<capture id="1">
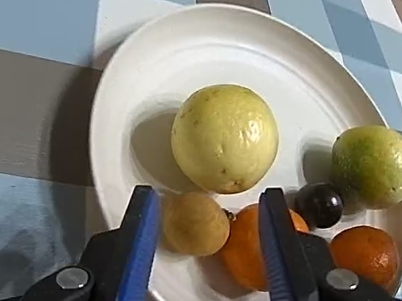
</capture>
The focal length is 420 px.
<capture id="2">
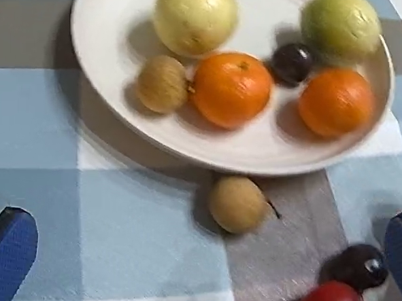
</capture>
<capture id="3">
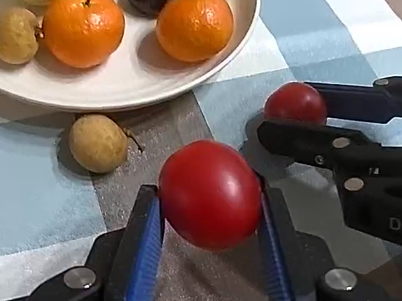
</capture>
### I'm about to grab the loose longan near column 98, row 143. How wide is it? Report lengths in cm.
2.8 centimetres

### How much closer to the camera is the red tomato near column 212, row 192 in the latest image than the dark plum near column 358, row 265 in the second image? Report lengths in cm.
5.8 centimetres

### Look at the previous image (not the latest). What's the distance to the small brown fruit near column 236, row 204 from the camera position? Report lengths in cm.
17.6 centimetres

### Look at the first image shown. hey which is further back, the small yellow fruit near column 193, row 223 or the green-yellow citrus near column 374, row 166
the green-yellow citrus

